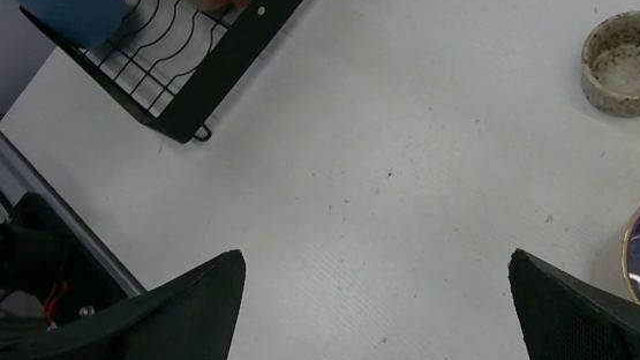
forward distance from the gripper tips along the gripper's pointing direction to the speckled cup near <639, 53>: 23.0 centimetres
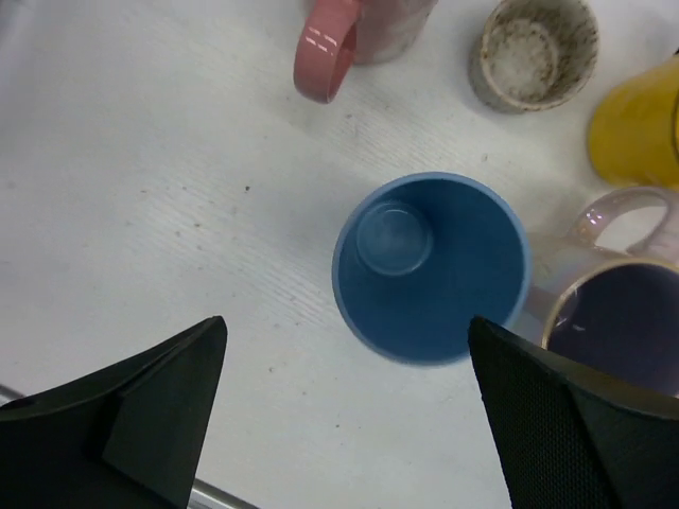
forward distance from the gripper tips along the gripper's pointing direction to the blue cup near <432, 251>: 11.4 centimetres
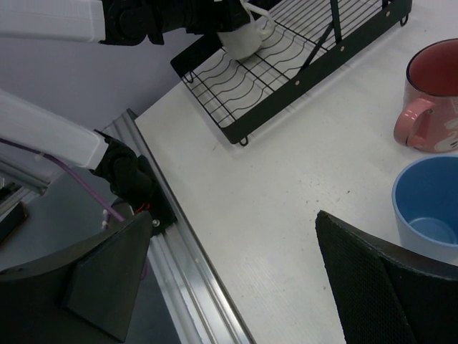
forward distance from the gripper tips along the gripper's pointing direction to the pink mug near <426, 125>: 17.8 centimetres
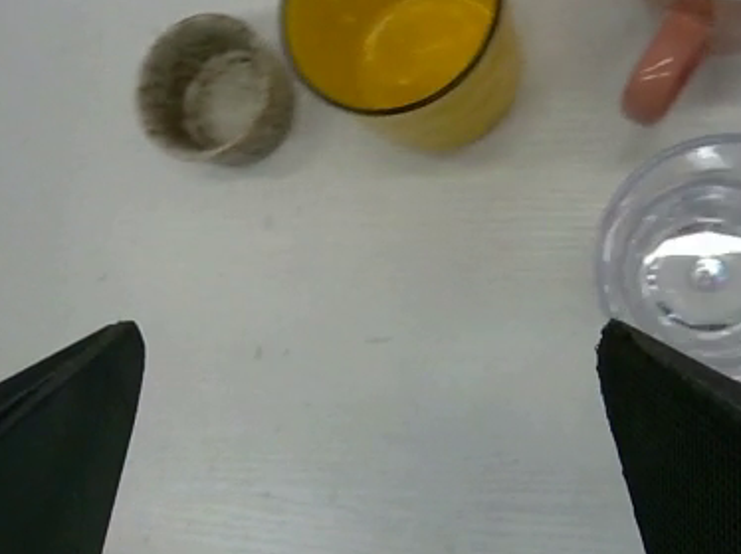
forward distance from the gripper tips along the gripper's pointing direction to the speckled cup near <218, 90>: 23.0 centimetres
